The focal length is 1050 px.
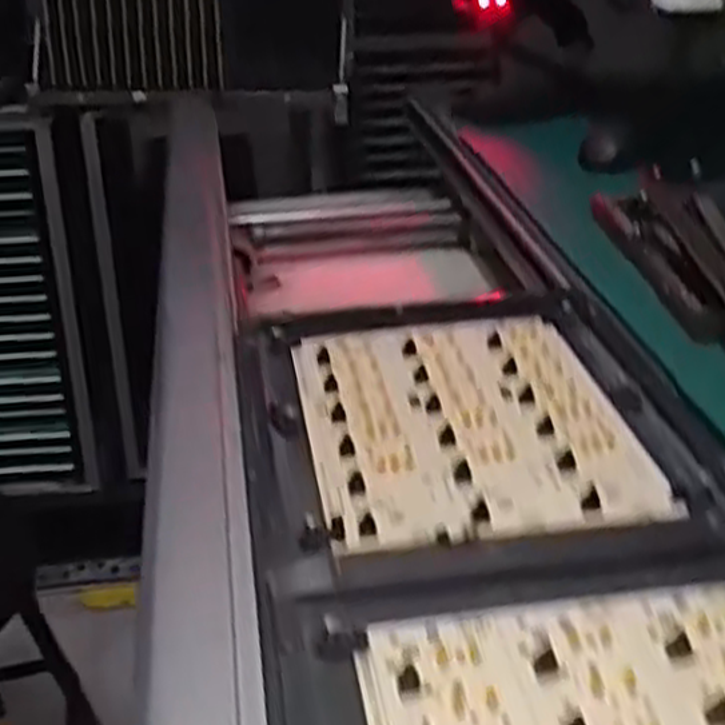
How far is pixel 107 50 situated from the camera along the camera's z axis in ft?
6.04

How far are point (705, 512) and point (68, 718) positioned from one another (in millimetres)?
994

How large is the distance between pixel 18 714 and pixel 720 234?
3.297 feet

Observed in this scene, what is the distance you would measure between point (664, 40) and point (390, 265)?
0.46 metres

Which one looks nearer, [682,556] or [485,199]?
[682,556]

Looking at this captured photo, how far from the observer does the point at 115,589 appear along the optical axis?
153.9 cm

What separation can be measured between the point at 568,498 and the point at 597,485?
0.02 m

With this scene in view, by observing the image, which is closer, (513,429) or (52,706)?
(513,429)

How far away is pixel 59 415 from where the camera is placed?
1.48 meters

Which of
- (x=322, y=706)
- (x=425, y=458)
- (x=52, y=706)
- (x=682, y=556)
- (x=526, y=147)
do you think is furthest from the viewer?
(x=52, y=706)

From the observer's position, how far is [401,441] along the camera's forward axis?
0.56m

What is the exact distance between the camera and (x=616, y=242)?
2.631ft

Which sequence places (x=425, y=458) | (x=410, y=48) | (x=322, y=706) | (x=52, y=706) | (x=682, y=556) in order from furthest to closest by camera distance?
(x=410, y=48), (x=52, y=706), (x=425, y=458), (x=682, y=556), (x=322, y=706)

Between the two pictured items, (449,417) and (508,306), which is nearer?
(449,417)

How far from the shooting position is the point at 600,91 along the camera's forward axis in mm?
1274

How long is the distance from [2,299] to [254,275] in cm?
51.4

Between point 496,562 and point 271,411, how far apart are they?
0.552 ft

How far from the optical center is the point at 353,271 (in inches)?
42.22

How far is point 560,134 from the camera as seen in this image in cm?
98.5

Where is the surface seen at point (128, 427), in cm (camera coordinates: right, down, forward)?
(-34.4, 9.6, 153.4)

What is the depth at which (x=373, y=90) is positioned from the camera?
1.60 metres

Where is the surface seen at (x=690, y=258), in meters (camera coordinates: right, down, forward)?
(0.205, -0.065, 0.657)

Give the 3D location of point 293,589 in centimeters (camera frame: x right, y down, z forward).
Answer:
(-2.9, 9.5, 44.1)
